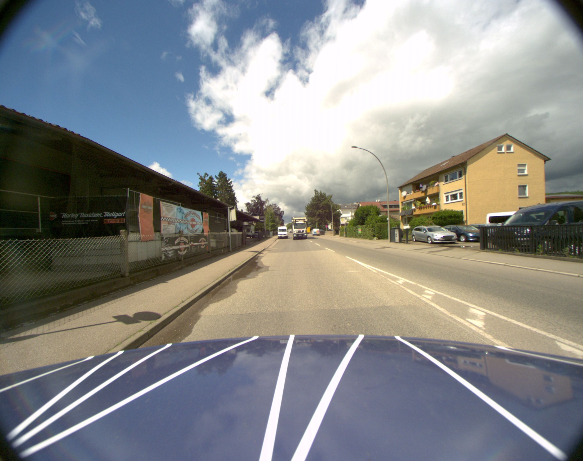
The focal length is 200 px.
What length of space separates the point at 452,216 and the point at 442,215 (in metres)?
1.01

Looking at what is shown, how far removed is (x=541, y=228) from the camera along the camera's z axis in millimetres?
8536

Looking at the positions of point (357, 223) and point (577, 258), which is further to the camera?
point (357, 223)

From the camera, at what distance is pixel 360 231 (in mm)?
29542

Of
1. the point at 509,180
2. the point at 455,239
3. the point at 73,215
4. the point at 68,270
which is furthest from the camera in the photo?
the point at 509,180

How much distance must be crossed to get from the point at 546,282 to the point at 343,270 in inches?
228

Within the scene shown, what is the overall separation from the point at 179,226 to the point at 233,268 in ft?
12.2

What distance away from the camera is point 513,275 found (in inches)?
271

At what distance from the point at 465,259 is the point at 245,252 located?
13328mm

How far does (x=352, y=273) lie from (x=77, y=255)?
9.44 metres

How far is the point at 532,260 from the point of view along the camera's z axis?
8.79m

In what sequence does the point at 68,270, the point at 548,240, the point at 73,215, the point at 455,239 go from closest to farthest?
the point at 73,215 → the point at 68,270 → the point at 548,240 → the point at 455,239

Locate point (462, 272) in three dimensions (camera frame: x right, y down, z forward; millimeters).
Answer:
(6035, 1416, 7259)

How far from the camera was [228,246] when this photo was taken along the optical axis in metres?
15.3

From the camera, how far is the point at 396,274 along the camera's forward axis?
289 inches

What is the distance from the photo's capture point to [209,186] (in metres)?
65.1

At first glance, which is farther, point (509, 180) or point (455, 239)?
point (509, 180)

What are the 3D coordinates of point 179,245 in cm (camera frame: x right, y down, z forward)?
(-453, 48, 818)

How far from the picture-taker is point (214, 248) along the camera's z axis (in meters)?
14.8

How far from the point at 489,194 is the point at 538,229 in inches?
862

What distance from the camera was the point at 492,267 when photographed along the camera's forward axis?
8.22m

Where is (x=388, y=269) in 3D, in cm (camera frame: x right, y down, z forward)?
(381, 144, 815)

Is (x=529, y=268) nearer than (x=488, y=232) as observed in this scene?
Yes
